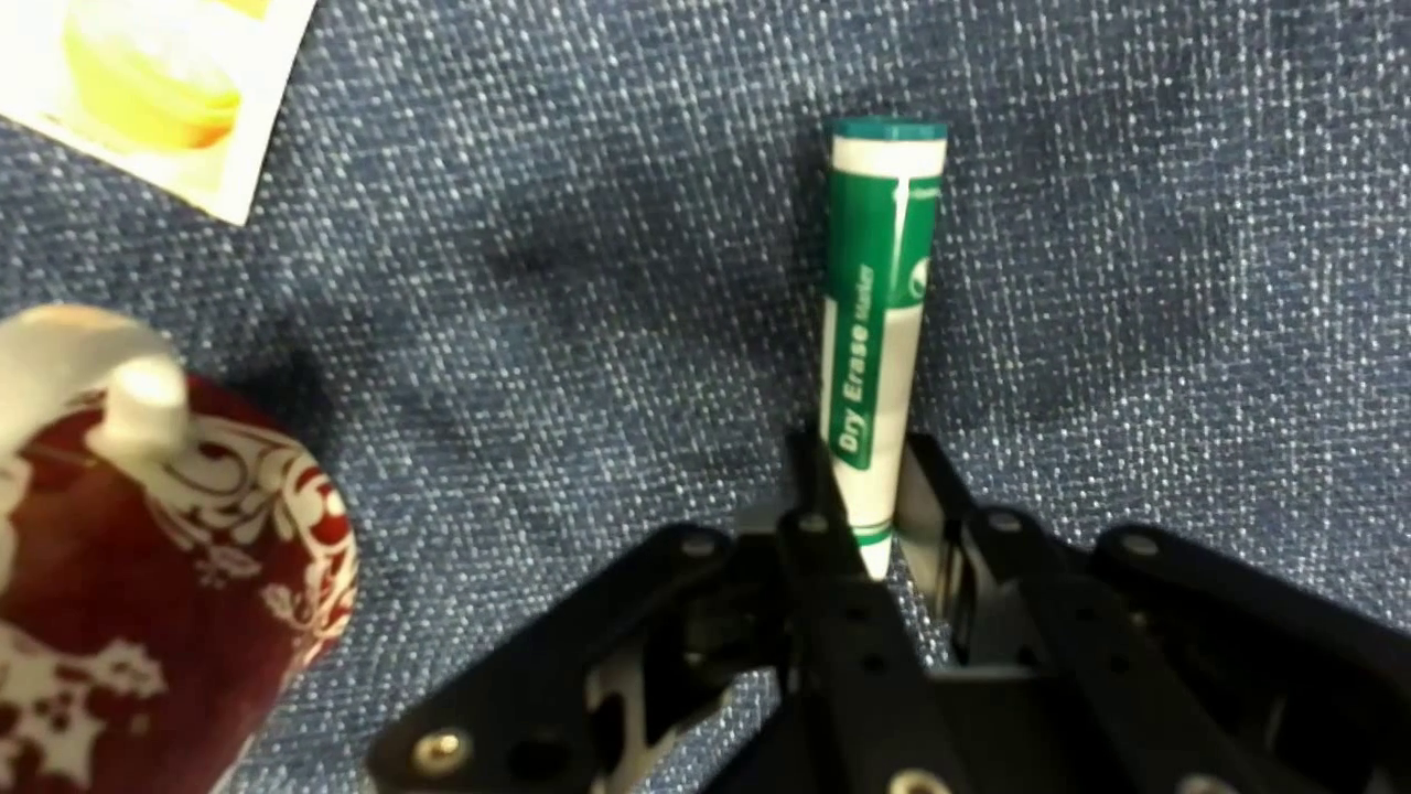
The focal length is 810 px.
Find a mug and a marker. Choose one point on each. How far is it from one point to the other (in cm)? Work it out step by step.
Mug: pixel (179, 553), depth ≈ 13.1 cm
Marker: pixel (889, 150), depth ≈ 13.8 cm
Offset in the image plane ≈ 13.4 cm
Depth offset = 13.8 - 13.1 = 0.7 cm
Total distance = sqrt(offset in the image plane^2 + depth offset^2) = sqrt(13.4^2 + 0.7^2) = 13.4 cm
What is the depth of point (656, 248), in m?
0.16
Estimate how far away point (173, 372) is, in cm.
11.8
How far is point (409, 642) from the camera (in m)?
0.19
